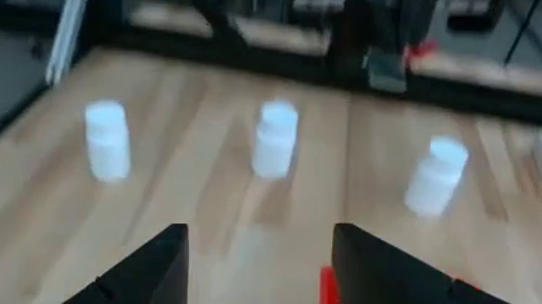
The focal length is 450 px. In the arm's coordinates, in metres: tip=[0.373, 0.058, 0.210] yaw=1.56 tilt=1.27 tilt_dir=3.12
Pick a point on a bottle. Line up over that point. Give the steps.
Bottle: pixel (106, 113)
Spot straight below the gripper: below the picture
Error right in the picture ≈ -0.120 m
Error up in the picture ≈ 0.294 m
Picture right, in the arm's axes = (cos(yaw), sin(yaw)) = (cos(1.56), sin(1.56)) = (0.011, 1.000)
Picture up, in the arm's axes = (-sin(yaw), cos(yaw)) = (-1.000, 0.011)
Move = error right × picture right + error up × picture up = -0.120 × (0.011, 1.000) + 0.294 × (-1.000, 0.011) = (-0.295, -0.117) m
Goal = tip + move = (0.373, 0.058) + (-0.295, -0.117) = (0.078, -0.059) m
Distance to move = √((-0.295)² + (-0.117)²) = 0.317 m
Lined up to begin with (within 0.02 m)? 0.317 ≥ 0.02, so no
